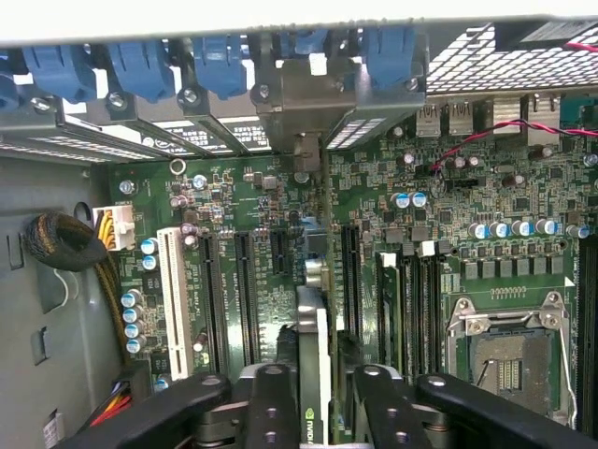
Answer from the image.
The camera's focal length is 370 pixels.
Query: Would you say the green motherboard at pixel <448, 186> sits under 30 cm away from the camera?
a) No b) Yes
Result: b) Yes
Query: Who is nearer to the camera, the silvery bracket at pixel <304, 122> or the open CPU socket at pixel <505, 347>?
a) the open CPU socket b) the silvery bracket
Result: b) the silvery bracket
Query: Which one is deeper in the image, the spot at pixel <359, 174> or the gpu at pixel <314, 327>?
a) the gpu at pixel <314, 327> b) the spot at pixel <359, 174>
Result: b) the spot at pixel <359, 174>
Query: how far away is the spot at pixel <385, 114> from the camera in this shot
a) 11 cm b) 24 cm
Result: a) 11 cm
Query: Taking the spot at pixel <89, 127> as the closer one, how much farther is the spot at pixel <488, 256>?
a) 11 cm b) 1 cm c) 5 cm d) 3 cm
Result: a) 11 cm
Query: Along the viewing direction, how far away is the spot at pixel <353, 154>?
a) 64 cm b) 21 cm c) 37 cm d) 12 cm
Result: b) 21 cm
